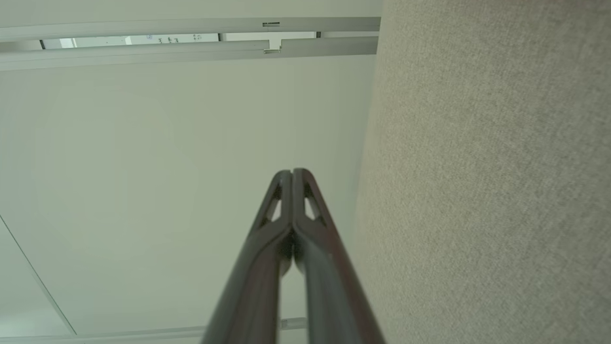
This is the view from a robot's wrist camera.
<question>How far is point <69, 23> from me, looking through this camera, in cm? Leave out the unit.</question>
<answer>59.2</answer>
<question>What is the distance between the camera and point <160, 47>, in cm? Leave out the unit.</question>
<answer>64.2</answer>
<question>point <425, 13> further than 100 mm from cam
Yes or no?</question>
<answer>yes</answer>
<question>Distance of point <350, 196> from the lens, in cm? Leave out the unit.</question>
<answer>92.6</answer>
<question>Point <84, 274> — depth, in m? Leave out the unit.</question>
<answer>0.968</answer>
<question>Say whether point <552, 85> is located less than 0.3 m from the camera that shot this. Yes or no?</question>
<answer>yes</answer>
